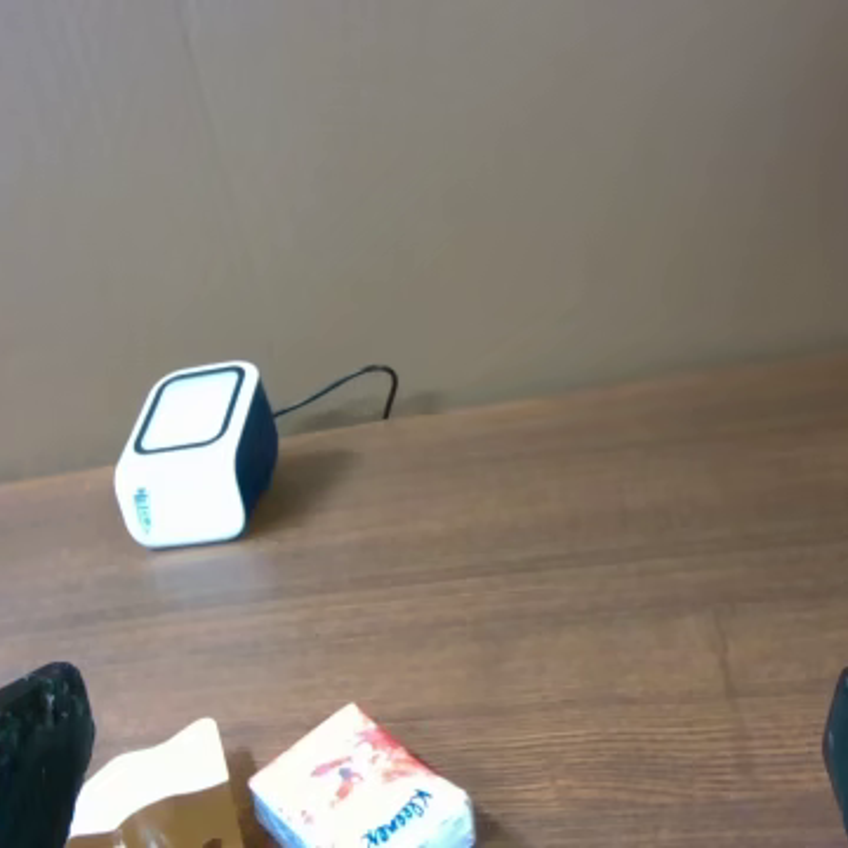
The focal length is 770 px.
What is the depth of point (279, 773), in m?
0.291
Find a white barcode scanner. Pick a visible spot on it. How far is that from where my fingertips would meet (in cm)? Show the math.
Where the fingertips would meet: pixel (457, 702), depth ≈ 9.5 cm
White barcode scanner: pixel (196, 462), depth ≈ 50.3 cm
Forward = object depth - fingertip depth = 50.3 - 9.5 = 40.8 cm
Right of the fingertips ≈ -17.3 cm
Down from the fingertips ≈ -0.8 cm
Straight-line distance = sqrt(forward^2 + right^2 + down^2) = sqrt(40.8^2 + (-17.3)^2 + (-0.8)^2) = 44.3 cm
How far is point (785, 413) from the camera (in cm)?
52.2
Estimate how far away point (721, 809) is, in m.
0.275
